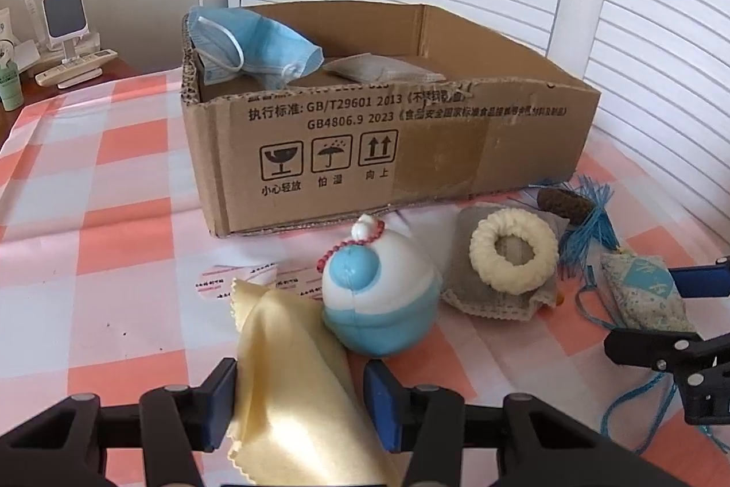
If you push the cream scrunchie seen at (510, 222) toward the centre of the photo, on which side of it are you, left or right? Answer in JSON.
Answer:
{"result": "right"}
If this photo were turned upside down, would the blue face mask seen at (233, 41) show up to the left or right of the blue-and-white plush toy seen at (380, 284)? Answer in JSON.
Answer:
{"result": "right"}
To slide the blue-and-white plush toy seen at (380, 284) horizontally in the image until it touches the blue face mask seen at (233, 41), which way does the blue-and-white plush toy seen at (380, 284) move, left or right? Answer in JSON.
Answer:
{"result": "left"}
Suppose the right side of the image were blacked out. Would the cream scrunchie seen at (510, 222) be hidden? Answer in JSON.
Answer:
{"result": "yes"}
